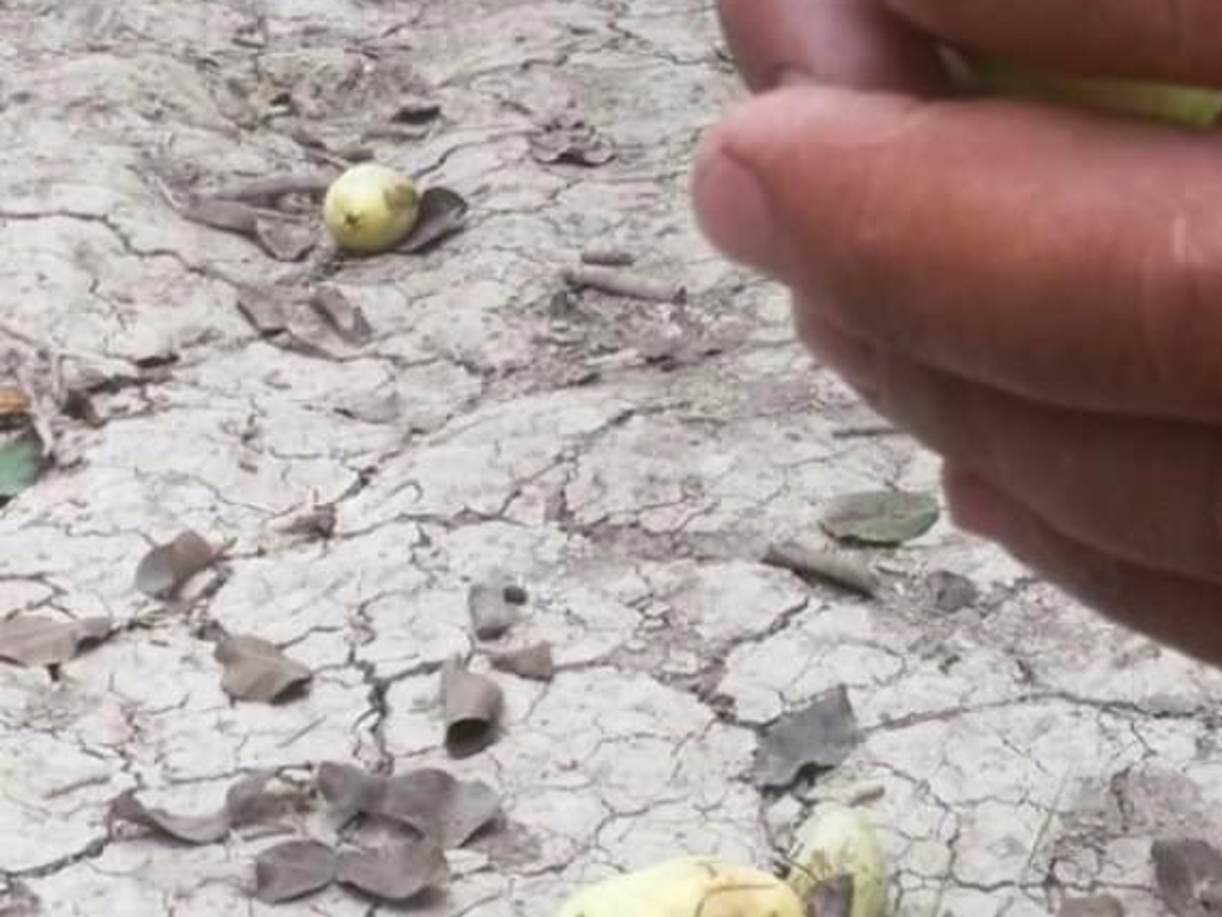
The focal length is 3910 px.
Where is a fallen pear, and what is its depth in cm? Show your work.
Pixel: (688, 892)
Opposite edges: (559, 909), (793, 890)
Span in the image = √((793 − 559)² + (909 − 890)²) = 235 px
Actual span ≈ 6.5 cm
Depth = focal length × actual span ÷ span in the image = 3910 × 6.5 ÷ 235 = 108.1 cm
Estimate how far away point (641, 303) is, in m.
1.416
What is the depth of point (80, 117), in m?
1.509
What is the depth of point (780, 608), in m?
1.250
